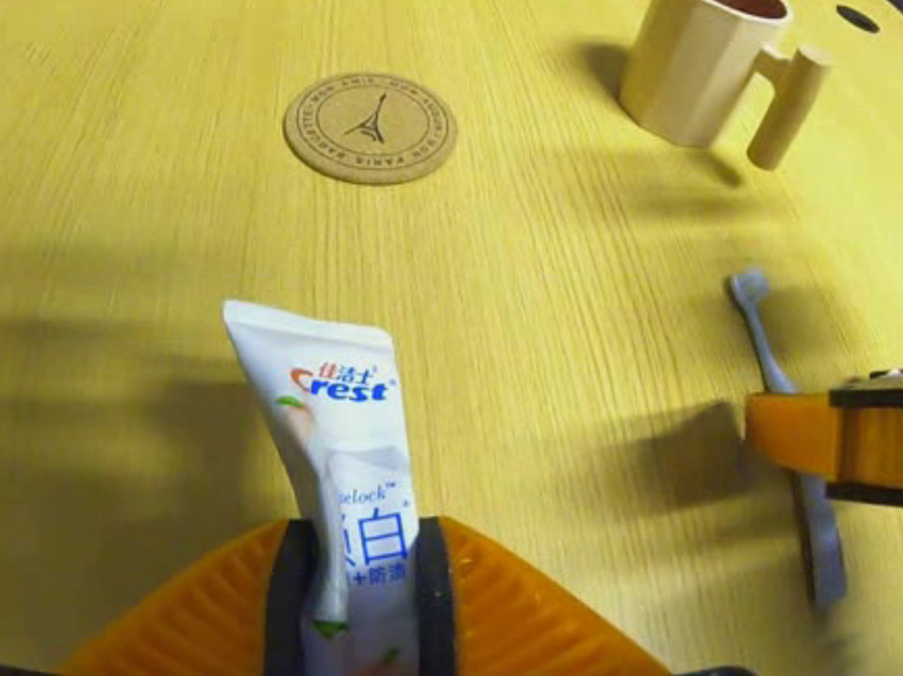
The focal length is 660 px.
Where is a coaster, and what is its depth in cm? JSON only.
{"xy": [372, 129], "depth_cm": 33.9}
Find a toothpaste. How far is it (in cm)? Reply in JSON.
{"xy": [347, 515], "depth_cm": 12.1}
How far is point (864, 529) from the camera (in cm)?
19.4
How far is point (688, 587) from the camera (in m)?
0.19
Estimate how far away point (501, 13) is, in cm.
43.8
